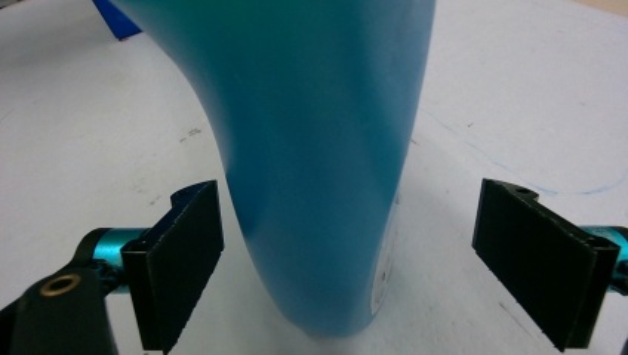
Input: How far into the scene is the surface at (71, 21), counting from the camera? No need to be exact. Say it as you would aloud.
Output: three hundred eighty-two millimetres
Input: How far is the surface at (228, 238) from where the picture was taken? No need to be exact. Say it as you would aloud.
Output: one hundred seventy-five millimetres
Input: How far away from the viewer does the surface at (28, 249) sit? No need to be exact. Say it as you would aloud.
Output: one hundred eighty-four millimetres
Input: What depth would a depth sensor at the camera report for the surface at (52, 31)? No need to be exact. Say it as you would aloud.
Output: three hundred seventy millimetres
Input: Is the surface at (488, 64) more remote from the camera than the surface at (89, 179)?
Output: yes
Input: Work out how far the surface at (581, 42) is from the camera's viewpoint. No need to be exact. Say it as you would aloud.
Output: two hundred fifty-four millimetres
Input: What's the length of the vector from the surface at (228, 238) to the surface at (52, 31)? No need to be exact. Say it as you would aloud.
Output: three hundred eighty millimetres
